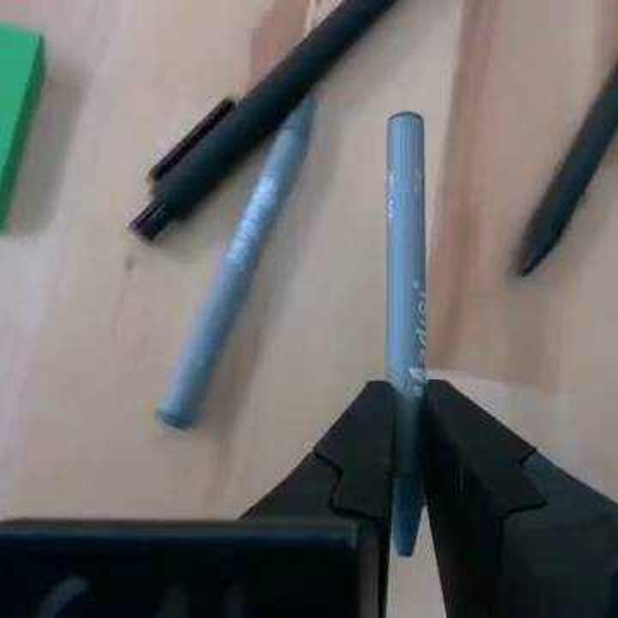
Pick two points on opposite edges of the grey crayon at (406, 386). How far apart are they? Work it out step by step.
Physical size ~ 8.3 cm
Opposite edges: (406, 112), (406, 555)
Size in the image = 555 - 112 = 443 px
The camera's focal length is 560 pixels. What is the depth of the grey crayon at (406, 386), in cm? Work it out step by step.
Depth = focal length * physical size / size in the image = 560 * 8.3 / 443 = 10.5 cm
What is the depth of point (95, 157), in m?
0.134
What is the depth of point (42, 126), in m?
0.133
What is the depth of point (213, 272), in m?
0.134
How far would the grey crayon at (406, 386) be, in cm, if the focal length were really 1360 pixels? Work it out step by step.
Depth = focal length * physical size / size in the image = 1360 * 8.3 / 443 = 25.5 cm
